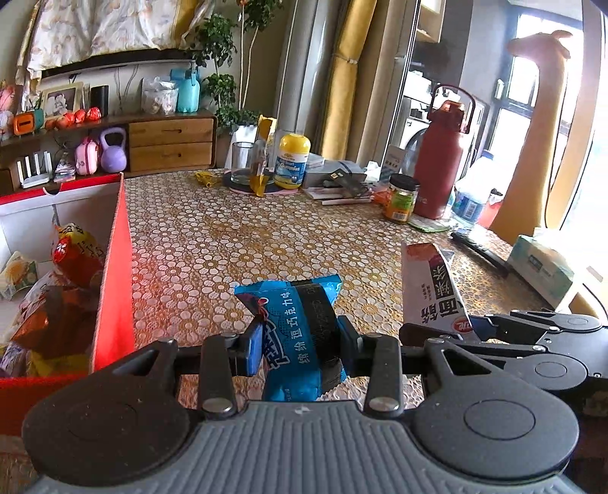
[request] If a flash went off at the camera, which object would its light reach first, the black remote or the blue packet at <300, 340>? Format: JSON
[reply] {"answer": "the blue packet"}
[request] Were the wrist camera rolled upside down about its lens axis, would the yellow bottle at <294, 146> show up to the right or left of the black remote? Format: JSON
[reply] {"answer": "right"}
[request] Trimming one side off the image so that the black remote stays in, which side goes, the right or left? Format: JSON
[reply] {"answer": "left"}
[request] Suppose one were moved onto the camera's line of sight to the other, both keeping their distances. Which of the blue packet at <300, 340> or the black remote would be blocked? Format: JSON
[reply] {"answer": "the black remote"}
